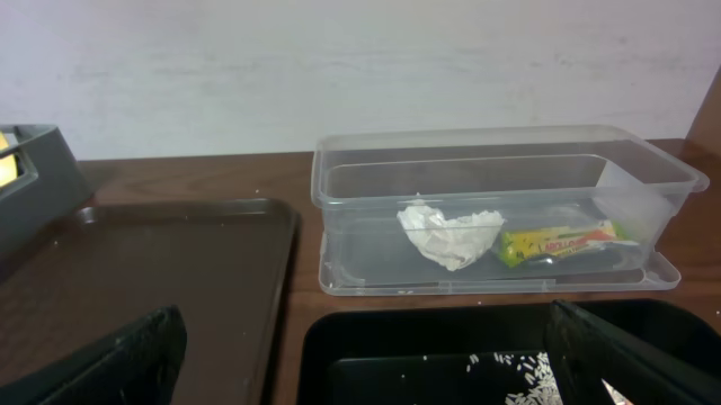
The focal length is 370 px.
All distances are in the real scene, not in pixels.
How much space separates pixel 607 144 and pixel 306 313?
0.349 meters

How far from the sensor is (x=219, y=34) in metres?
0.522

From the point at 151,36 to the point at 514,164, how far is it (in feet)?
1.727

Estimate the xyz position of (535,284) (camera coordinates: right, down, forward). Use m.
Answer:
(0.162, 0.075, 0.329)

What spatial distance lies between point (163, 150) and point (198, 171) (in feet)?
0.335

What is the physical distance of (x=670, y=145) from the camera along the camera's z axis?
58.5 cm

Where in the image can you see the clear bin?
[496, 169]

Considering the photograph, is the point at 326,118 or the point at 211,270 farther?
the point at 326,118

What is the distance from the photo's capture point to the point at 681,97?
56.3cm

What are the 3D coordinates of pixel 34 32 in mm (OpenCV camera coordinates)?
(-468, -245, 525)

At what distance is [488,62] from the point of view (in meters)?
0.538

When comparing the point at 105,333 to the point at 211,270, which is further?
the point at 211,270

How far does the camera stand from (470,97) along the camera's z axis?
564mm

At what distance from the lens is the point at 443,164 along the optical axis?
40.2 centimetres

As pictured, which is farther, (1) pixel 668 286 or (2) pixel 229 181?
(2) pixel 229 181

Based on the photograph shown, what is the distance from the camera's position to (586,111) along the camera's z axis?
576 mm

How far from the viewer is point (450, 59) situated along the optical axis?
1.756ft

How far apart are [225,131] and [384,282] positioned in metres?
0.400
